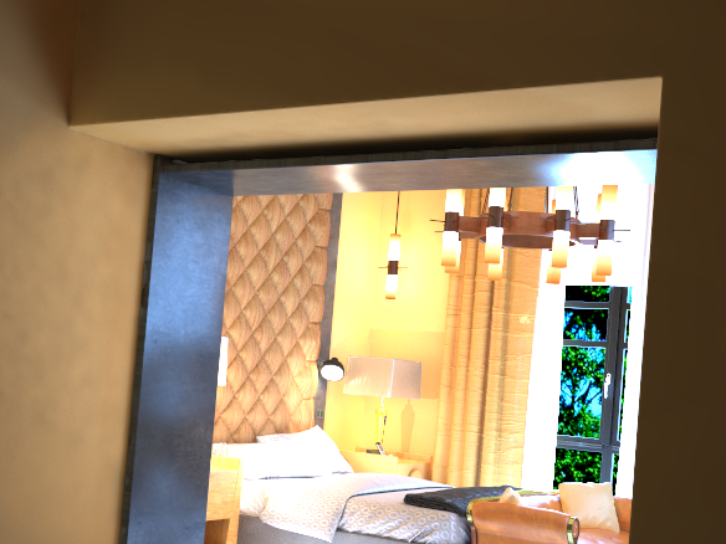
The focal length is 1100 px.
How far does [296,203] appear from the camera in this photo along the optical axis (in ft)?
26.9

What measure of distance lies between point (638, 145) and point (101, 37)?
2228 millimetres

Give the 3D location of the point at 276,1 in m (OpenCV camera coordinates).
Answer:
(-0.33, -1.01, 4.19)

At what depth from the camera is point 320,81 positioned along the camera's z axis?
4044 mm

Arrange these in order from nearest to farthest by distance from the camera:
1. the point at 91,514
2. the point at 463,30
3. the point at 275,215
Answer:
1. the point at 463,30
2. the point at 91,514
3. the point at 275,215

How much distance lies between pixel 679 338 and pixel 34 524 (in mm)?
2743

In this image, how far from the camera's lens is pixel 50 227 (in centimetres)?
458

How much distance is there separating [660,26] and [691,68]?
0.17m

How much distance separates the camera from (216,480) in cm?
640

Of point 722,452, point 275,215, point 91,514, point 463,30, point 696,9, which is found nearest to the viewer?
point 722,452

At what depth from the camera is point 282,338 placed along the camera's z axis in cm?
805

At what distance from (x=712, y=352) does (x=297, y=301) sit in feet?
17.0

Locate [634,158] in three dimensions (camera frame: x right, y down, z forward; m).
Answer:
(0.98, -0.41, 4.12)

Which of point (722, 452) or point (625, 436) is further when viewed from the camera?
point (625, 436)

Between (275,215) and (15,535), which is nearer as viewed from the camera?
(15,535)

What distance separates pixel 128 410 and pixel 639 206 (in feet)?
15.2

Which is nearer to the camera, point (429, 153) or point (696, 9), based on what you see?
point (696, 9)

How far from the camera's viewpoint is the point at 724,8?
3353 mm

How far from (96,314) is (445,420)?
14.4 feet

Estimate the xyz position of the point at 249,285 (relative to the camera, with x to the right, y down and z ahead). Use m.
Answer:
(-0.80, 0.09, 7.67)

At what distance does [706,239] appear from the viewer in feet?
10.8

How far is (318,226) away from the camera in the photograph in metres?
8.43

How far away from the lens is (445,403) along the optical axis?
28.6ft
